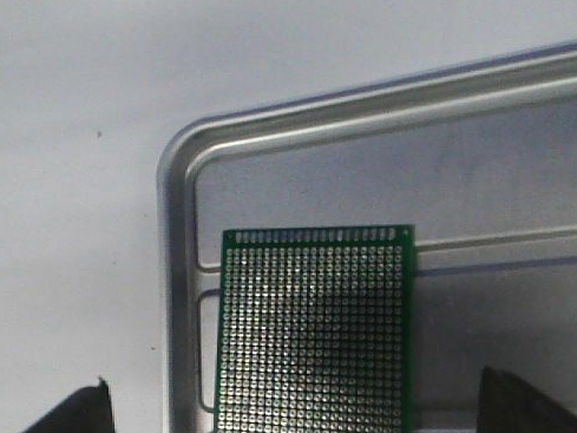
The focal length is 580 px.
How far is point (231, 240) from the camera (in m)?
0.187
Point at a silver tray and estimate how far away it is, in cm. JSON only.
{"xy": [176, 348], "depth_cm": 18.7}
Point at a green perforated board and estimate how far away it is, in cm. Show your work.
Pixel: (315, 368)
Opposite edges: (217, 368), (410, 371)
Apparent span = sqrt((410 - 217)^2 + (371 - 368)^2) = 193 px
True span: about 6.0 cm
Depth = focal length * true span / apparent span = 580 * 6.0 / 193 = 18.0 cm
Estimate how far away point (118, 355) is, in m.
0.201
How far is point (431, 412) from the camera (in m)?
0.163
